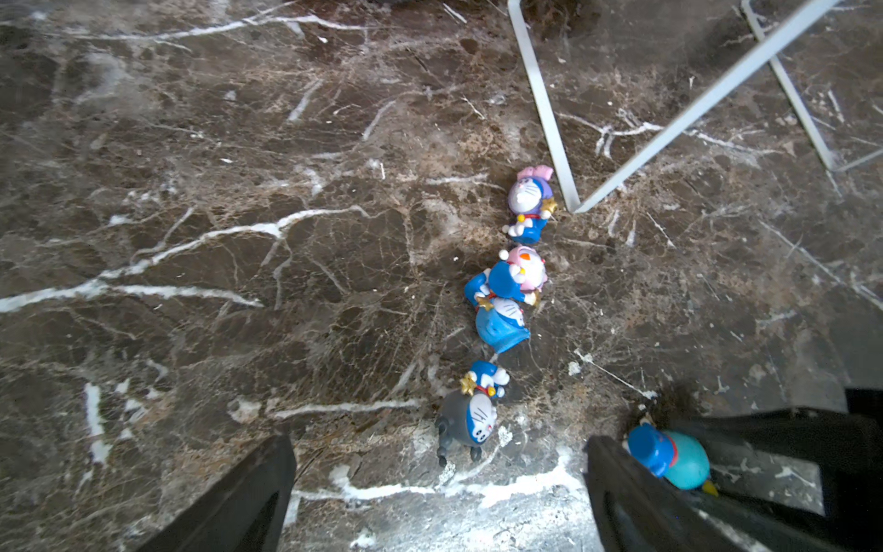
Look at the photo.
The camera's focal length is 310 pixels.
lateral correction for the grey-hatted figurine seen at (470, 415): right
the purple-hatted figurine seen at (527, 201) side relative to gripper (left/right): right
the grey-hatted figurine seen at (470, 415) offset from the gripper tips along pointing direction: 2.0 in
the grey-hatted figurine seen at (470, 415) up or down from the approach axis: down
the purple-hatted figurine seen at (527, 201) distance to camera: 8.2 in
